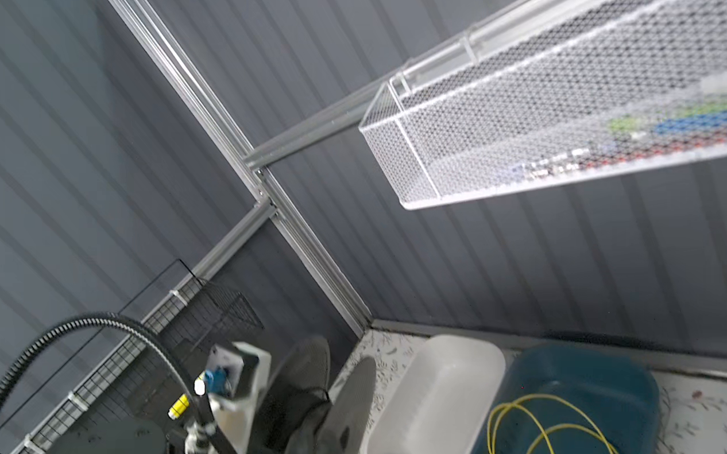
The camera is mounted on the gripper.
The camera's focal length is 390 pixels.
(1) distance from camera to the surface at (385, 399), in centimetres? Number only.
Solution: 73.9
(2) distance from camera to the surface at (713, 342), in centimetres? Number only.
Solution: 53.6
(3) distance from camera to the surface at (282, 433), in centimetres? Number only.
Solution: 35.5
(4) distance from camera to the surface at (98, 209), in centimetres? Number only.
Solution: 61.3
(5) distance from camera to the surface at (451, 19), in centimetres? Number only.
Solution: 43.8
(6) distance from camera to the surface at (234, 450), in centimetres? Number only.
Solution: 26.2
